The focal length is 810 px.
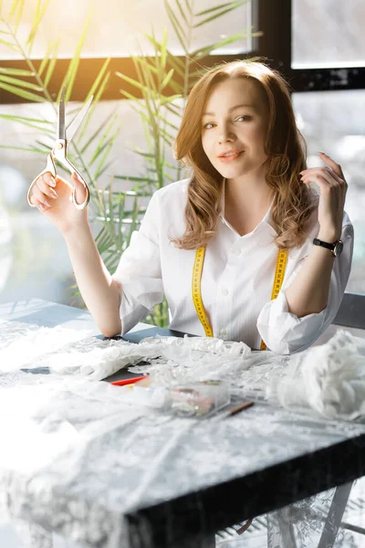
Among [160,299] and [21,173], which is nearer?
[160,299]

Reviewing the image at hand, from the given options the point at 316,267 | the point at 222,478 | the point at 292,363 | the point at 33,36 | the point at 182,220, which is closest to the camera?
the point at 222,478

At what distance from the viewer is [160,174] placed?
317 cm

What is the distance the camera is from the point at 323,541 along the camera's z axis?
1.19 metres

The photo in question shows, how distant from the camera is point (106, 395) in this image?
126 centimetres

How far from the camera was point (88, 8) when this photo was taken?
331 cm

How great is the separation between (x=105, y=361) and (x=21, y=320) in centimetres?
62

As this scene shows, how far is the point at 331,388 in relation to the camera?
1.13 m

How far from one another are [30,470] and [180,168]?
7.75 ft

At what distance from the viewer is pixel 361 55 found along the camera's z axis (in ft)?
12.5

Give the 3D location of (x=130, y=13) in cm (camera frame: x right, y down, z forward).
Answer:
(-22, -110, 339)

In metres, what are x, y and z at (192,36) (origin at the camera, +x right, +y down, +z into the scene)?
(0.04, -1.03, 3.52)

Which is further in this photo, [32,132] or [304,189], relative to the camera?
[32,132]

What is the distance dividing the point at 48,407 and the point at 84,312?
2.92ft

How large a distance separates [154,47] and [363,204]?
134 cm

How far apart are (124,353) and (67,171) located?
1.86m

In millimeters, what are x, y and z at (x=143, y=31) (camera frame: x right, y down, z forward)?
(-163, -1021, 3400)

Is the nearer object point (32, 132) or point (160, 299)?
point (160, 299)

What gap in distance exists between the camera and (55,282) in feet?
11.3

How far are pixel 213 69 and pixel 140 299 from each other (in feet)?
1.94

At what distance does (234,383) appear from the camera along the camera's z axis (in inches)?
52.2

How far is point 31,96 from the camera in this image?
9.86ft

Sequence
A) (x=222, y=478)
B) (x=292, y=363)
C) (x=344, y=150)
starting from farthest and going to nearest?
(x=344, y=150), (x=292, y=363), (x=222, y=478)
